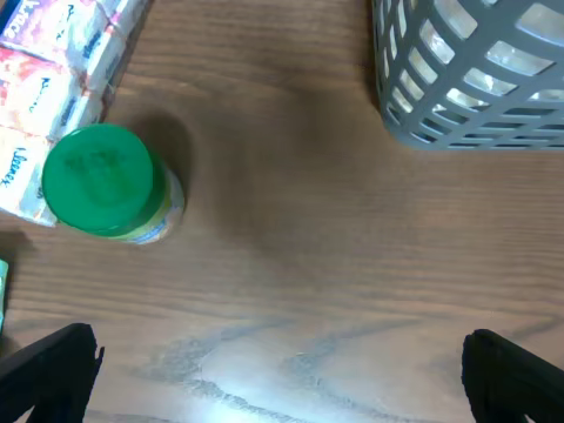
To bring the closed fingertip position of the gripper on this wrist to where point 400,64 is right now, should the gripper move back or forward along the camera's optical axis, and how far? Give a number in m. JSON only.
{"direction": "forward", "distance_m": 0.130}

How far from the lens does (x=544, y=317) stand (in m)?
0.295

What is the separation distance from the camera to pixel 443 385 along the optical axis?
0.938 feet

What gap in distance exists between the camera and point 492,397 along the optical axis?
8.2 cm

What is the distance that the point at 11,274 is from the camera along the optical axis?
293 millimetres

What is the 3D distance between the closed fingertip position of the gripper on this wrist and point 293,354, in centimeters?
20.7

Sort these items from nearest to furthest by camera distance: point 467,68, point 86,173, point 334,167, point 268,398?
point 467,68 → point 86,173 → point 268,398 → point 334,167

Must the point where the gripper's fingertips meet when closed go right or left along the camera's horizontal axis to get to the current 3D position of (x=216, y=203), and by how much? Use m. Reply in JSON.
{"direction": "left", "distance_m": 0.051}

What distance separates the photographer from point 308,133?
318mm

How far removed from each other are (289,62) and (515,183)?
0.214 meters

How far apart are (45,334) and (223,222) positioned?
0.159 m

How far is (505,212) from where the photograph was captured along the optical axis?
1.013 feet

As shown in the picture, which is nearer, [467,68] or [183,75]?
[467,68]

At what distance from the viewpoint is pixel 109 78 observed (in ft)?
1.017

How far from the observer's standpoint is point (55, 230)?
0.299 metres

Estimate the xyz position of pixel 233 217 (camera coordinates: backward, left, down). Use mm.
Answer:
(-305, 39, 5)

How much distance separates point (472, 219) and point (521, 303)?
75mm

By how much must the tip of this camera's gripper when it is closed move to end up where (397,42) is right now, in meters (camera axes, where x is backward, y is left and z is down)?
(-0.126, -0.069, -0.132)

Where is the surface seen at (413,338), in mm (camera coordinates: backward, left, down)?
(-291, -100, 98)

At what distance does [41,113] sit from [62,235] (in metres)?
0.095

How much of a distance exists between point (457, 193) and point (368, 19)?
0.171 m

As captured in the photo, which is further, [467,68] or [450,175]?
[450,175]

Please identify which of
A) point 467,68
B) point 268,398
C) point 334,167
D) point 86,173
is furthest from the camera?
point 334,167

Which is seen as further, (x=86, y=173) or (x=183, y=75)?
(x=183, y=75)

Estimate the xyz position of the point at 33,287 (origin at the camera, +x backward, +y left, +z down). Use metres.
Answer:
(-0.292, 0.192, 0.059)

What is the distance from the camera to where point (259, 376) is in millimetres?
285

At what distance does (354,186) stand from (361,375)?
146 mm
